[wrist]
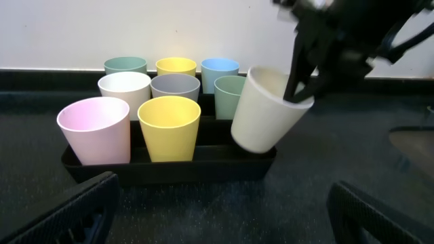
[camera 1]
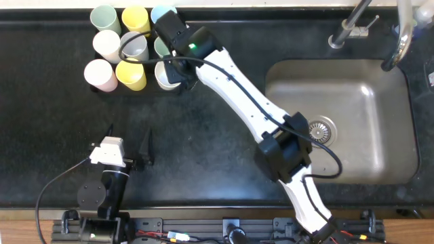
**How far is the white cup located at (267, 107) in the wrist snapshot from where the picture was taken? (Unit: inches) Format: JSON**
{"value_in": 8.7}

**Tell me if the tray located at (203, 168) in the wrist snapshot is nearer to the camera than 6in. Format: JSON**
{"value": false}

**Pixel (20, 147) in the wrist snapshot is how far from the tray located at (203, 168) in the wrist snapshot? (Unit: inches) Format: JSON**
{"value_in": 11.1}

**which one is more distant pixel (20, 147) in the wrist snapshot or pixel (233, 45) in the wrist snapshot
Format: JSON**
{"value": "pixel (233, 45) in the wrist snapshot"}

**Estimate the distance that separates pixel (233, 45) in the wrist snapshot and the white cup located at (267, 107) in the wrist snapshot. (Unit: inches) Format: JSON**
{"value_in": 11.0}

